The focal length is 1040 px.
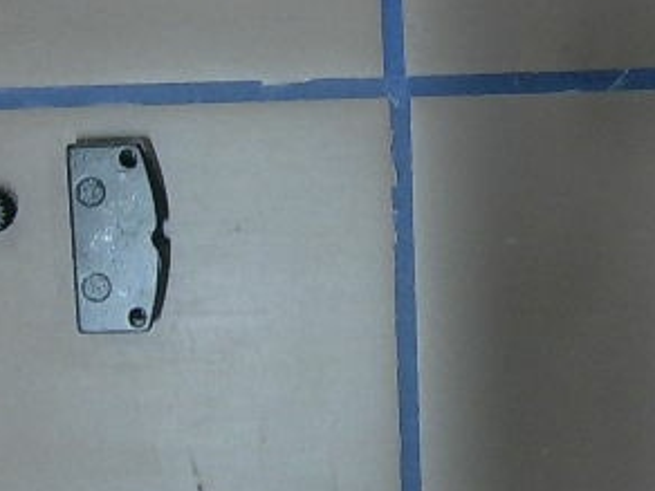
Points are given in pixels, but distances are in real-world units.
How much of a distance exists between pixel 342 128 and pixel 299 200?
4.0 centimetres

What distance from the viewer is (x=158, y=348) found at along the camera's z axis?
0.513 metres

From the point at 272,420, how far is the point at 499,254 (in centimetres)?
13.6

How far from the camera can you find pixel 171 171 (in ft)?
1.625

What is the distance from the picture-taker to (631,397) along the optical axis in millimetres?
496

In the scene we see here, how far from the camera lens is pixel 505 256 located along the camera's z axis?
488 mm

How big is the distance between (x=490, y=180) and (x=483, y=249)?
0.109 ft

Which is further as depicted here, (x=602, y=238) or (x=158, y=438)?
(x=158, y=438)

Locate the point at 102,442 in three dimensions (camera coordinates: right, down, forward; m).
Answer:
(-0.108, 0.095, 0.525)

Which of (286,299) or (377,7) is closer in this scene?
(377,7)

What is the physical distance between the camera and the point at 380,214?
490mm

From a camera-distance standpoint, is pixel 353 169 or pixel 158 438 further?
pixel 158 438

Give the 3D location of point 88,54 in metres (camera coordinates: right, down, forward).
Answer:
(-0.111, -0.089, 0.488)

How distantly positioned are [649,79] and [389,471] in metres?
0.226

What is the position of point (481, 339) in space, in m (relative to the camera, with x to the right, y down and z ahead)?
(0.074, 0.045, 0.497)

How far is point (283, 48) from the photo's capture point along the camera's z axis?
478 mm

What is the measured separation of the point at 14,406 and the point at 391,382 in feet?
0.600

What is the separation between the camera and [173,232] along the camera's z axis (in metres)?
0.501

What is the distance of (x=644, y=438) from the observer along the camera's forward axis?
0.499m

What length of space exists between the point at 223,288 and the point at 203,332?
24mm

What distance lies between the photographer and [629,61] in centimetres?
46.4
